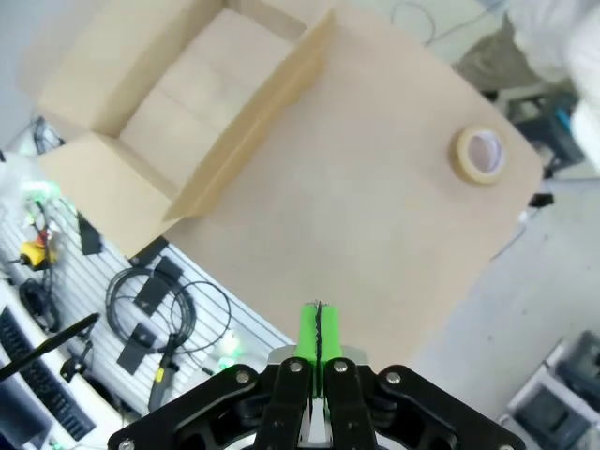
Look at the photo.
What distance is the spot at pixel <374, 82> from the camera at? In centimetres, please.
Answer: Approx. 57.2 centimetres.
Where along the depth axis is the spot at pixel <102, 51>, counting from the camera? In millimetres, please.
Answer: Approx. 417 millimetres.
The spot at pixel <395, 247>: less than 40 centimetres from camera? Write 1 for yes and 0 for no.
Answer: 0
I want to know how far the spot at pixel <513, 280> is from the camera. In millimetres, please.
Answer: Approx. 1542 millimetres.
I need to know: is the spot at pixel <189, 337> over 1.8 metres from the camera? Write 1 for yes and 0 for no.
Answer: 0
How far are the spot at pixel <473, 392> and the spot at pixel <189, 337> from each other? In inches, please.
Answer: Approx. 64.3 inches.
